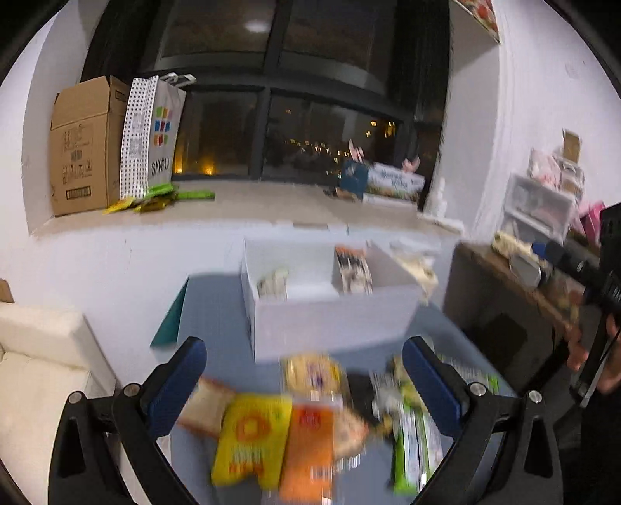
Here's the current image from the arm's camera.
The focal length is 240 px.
[request] How far is the orange packet at pixel (309, 451) from me, looking through this camera (m)? Number only.
[reply] 0.207
[request] What's the 3D distance the yellow packet at pixel (250, 439) to the orange packet at pixel (309, 451) (m)? Number only.
[reply] 0.066
[request] Which is more close to camera, the spot at (314, 160) or the yellow packet at pixel (250, 439)?
[reply] yellow packet at pixel (250, 439)
[request] Depth estimate for the spot at (133, 197), please. Report lengths in m. Number only.
[reply] 0.549
[request] what depth is the spot at (277, 409) at
Report lengths in m. Number only.
[reply] 0.253
[request] What distance is the spot at (492, 264) from the camera at (m)? Number only.
[reply] 0.593
